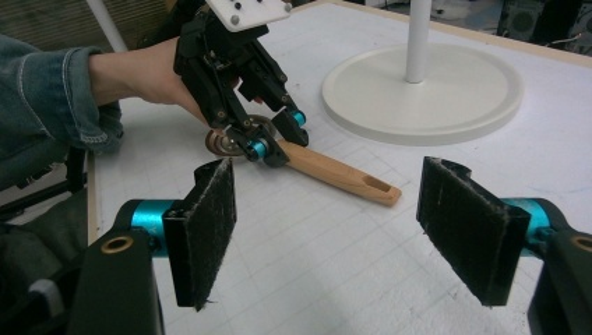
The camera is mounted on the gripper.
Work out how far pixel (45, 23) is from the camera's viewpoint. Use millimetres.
2037 mm

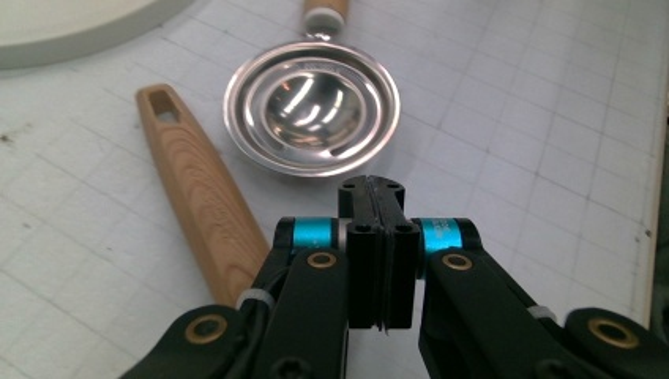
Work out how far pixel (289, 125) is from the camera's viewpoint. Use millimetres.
142 mm

